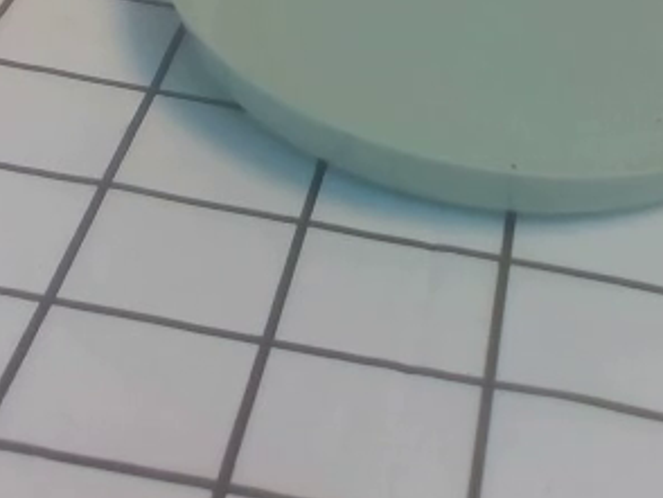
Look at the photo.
**Question:** Which object lies further away from the lens, the spot at (x=359, y=393) or the spot at (x=75, y=61)?
**Answer:** The spot at (x=75, y=61)

**Question:** Which object lies further away from the lens, the blue-green plate seen at (x=497, y=1) or the spot at (x=66, y=181)?
**Answer:** The blue-green plate seen at (x=497, y=1)

**Question:** Which object lies further away from the lens, the spot at (x=614, y=23) or the spot at (x=12, y=152)?
**Answer:** The spot at (x=614, y=23)

**Question:** Which object lies further away from the lens, the spot at (x=93, y=82) or the spot at (x=558, y=363)?
**Answer:** The spot at (x=93, y=82)

**Question:** If you measured straight from the spot at (x=66, y=181) to the blue-green plate seen at (x=497, y=1) with a ruler, what would you get?
**Answer:** Approximately 14.4 centimeters

